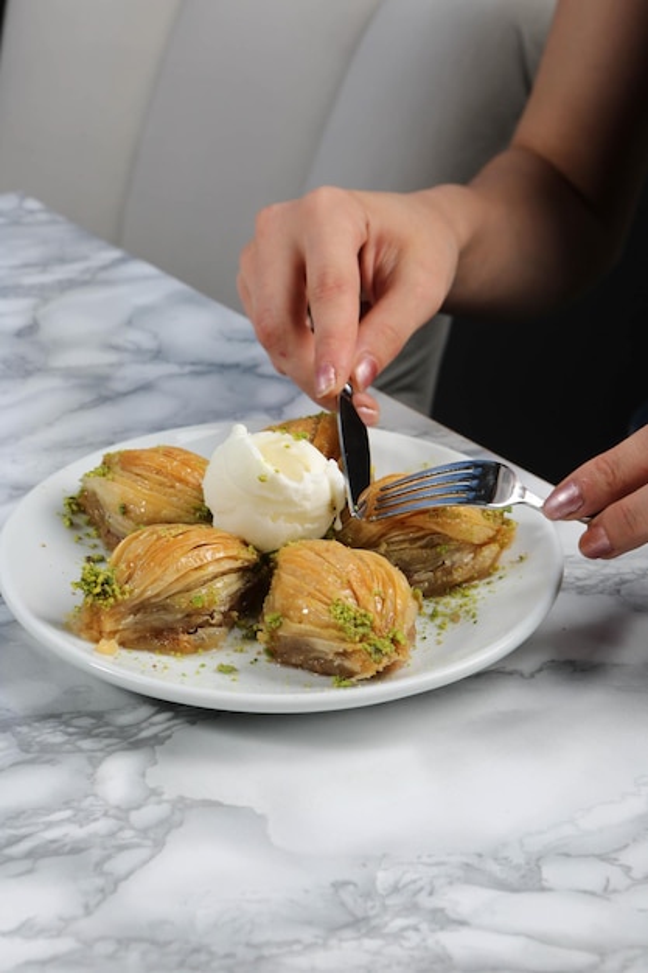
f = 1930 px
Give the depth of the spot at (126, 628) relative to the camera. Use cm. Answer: 72.9 centimetres.
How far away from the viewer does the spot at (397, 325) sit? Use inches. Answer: 35.3 inches.
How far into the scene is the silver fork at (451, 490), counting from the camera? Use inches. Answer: 30.8 inches.
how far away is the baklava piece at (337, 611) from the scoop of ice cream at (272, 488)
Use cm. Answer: 7.3 centimetres.
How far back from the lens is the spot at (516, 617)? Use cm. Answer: 74.4 centimetres.
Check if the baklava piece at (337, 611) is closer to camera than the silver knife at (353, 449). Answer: Yes.
